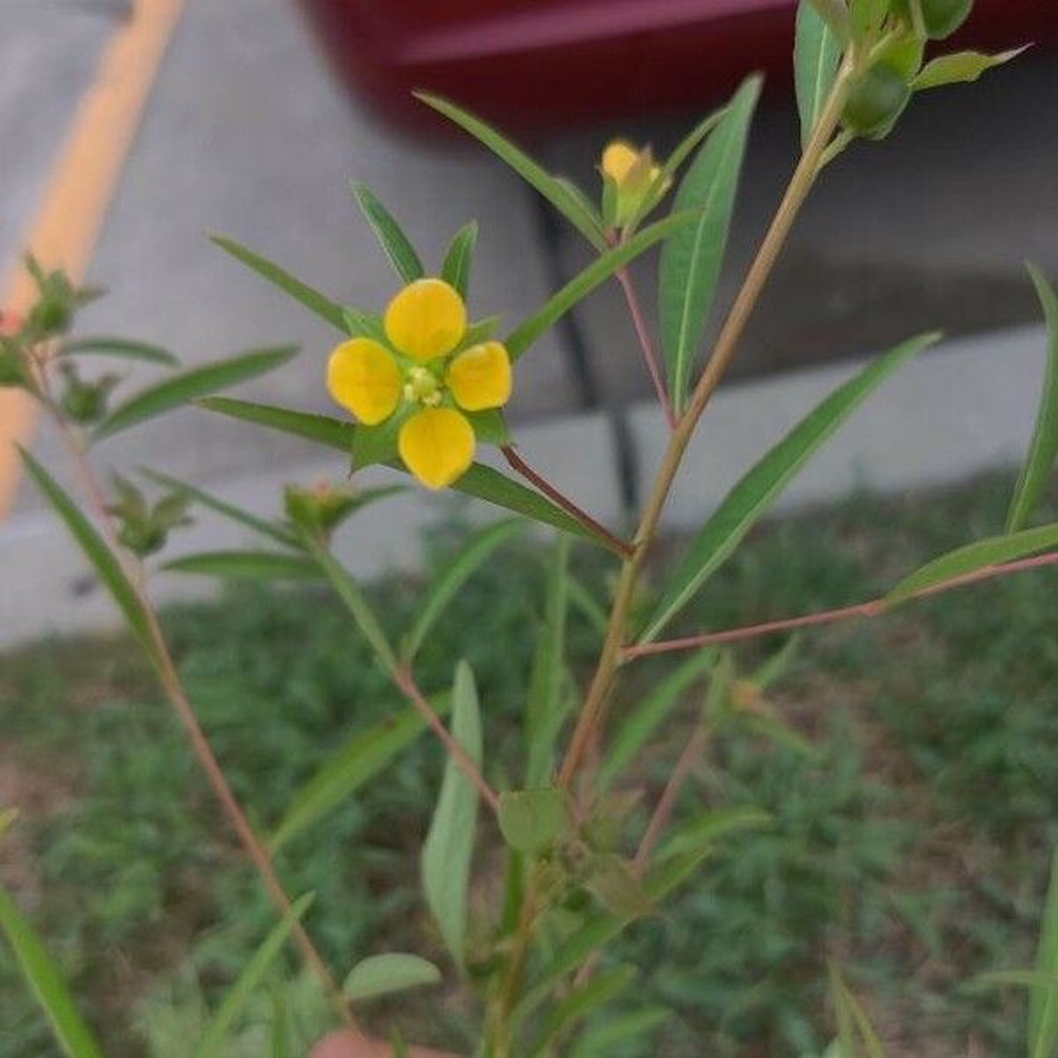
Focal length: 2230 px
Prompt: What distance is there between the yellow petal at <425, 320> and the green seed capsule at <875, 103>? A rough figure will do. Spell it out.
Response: Four centimetres.

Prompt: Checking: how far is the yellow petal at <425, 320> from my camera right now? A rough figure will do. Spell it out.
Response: Twenty centimetres.

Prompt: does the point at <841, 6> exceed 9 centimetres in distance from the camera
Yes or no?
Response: Yes.

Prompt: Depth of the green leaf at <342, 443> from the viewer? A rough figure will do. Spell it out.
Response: Twenty-one centimetres.

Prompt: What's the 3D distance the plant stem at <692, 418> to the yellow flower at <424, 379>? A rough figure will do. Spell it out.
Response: Three centimetres.

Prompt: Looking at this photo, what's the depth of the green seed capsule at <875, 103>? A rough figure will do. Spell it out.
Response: Nineteen centimetres.

